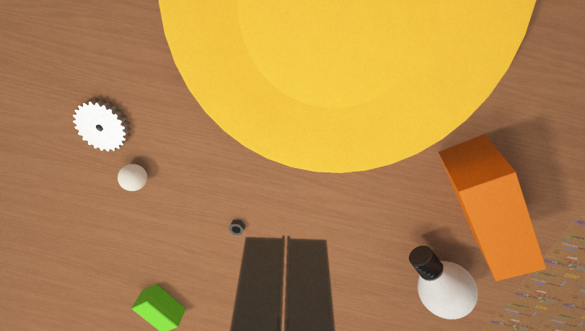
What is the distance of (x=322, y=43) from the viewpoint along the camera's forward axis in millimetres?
284

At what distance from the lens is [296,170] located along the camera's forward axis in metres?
0.355

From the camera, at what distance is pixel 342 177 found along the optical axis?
353mm

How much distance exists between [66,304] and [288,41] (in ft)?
1.719

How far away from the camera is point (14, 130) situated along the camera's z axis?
1.206 feet

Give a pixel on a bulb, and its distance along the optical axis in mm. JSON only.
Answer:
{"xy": [443, 285], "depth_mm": 352}

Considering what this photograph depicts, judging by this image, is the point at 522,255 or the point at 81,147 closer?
the point at 522,255

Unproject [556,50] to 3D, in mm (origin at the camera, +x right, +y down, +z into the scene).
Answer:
(205, -89, 272)

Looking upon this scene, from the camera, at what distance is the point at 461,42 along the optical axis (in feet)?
0.876

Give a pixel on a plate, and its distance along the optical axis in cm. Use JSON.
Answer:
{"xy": [342, 68], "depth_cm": 29.3}

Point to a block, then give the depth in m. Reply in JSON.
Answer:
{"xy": [493, 207], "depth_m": 0.276}

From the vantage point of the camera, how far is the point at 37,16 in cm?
30.2

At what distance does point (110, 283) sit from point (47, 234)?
0.106 metres

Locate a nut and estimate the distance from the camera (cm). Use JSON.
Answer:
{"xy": [236, 230], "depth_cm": 40.2}

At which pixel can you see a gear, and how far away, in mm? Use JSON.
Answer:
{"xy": [102, 124], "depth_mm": 339}

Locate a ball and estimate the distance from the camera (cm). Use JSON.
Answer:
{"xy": [132, 177], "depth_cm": 35.2}

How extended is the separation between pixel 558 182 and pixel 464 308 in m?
0.150

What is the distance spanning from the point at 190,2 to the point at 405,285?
38.0 cm

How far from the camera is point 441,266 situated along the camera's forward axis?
1.164 feet

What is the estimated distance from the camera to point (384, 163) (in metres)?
0.313

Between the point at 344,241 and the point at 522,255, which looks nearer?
the point at 522,255

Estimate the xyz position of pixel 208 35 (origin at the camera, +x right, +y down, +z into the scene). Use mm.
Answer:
(-68, -106, 283)
